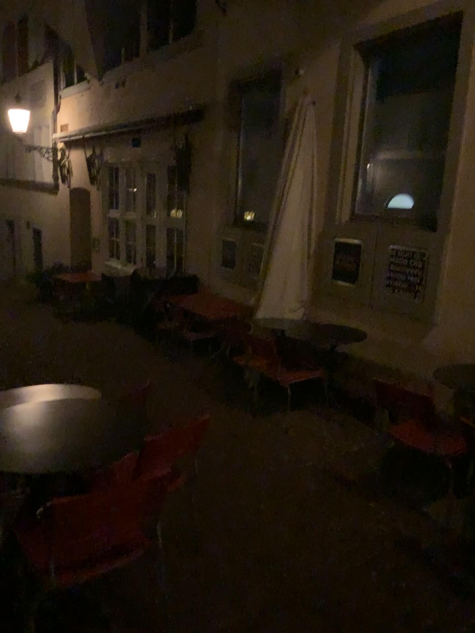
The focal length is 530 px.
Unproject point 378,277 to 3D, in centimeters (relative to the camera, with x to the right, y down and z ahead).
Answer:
(125, -29, 464)

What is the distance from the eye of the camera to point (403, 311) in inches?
174

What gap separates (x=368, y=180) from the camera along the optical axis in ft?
16.2

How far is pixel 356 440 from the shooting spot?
402 centimetres

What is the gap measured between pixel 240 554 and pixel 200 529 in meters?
0.31

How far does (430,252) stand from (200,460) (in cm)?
238

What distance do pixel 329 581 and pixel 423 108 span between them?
3.67 meters

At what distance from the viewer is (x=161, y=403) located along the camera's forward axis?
4703mm

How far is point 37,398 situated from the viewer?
274 cm

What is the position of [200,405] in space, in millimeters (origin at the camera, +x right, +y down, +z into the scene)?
(-322, 855, 4691)

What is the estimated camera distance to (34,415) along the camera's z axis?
242 cm

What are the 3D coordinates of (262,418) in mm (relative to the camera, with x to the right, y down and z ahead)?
(219, 922, 4480)

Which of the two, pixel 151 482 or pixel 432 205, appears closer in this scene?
pixel 151 482

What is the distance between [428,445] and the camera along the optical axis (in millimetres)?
2818

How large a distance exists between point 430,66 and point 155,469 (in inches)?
153

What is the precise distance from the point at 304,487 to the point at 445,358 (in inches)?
63.5

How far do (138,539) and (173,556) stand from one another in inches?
29.4

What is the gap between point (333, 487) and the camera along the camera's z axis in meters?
3.33

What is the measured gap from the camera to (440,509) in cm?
298
